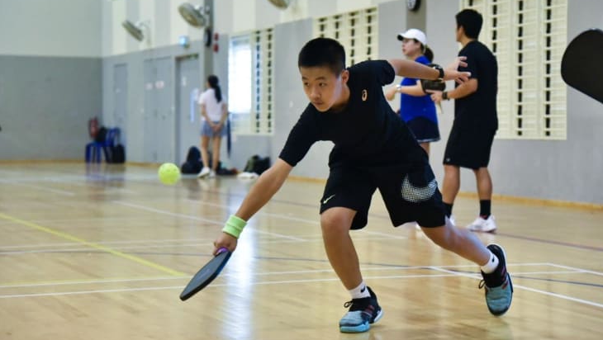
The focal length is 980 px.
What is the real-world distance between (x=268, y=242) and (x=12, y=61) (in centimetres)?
1833

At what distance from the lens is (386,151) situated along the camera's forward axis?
416 cm

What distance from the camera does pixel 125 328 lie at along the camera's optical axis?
4.20 m

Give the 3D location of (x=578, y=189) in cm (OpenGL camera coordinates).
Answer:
(307, -21, -1084)

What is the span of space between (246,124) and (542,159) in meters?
8.21

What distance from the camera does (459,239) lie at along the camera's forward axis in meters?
4.23

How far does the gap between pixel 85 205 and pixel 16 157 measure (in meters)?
14.2

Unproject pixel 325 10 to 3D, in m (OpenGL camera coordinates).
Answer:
(0.38, 2.57, -15.79)

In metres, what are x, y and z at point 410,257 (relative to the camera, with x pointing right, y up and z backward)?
(0.72, -0.58, -6.47)

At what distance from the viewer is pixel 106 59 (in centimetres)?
2527

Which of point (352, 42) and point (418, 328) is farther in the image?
point (352, 42)

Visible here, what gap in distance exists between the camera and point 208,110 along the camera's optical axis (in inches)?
667

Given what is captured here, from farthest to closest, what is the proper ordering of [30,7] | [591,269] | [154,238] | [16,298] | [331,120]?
[30,7] > [154,238] > [591,269] > [16,298] > [331,120]

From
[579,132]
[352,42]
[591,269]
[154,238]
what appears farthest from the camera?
[352,42]

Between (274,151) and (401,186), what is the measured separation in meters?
13.4

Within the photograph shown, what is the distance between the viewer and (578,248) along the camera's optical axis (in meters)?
6.99

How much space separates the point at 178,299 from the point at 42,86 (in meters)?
20.7

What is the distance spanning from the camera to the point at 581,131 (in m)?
10.8

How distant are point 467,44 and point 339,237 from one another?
4.27m

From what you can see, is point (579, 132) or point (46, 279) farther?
point (579, 132)

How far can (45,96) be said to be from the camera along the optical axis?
24.7 meters

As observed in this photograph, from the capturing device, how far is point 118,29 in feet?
80.3

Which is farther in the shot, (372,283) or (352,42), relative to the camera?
(352,42)
